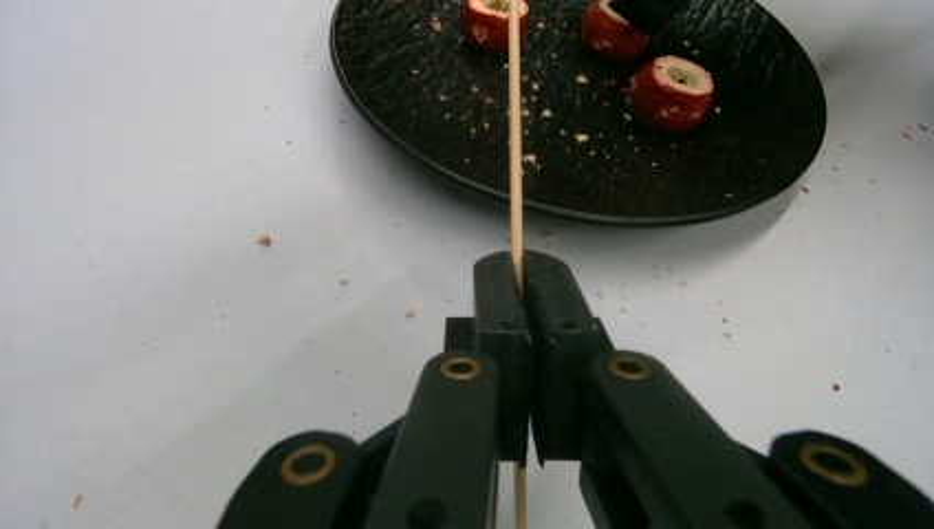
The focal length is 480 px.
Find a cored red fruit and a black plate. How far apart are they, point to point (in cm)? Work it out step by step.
Cored red fruit: at (670, 91), depth ≈ 17.9 cm
Black plate: at (617, 173), depth ≈ 17.4 cm
Offset in the image plane ≈ 3.8 cm
Depth offset = 17.9 - 17.4 = 0.5 cm
Distance = √(offset in the image plane² + depth offset²) = √(3.8² + 0.5²) = 3.8 cm
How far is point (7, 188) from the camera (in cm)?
16.5
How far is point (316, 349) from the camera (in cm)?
14.2
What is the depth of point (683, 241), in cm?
17.7
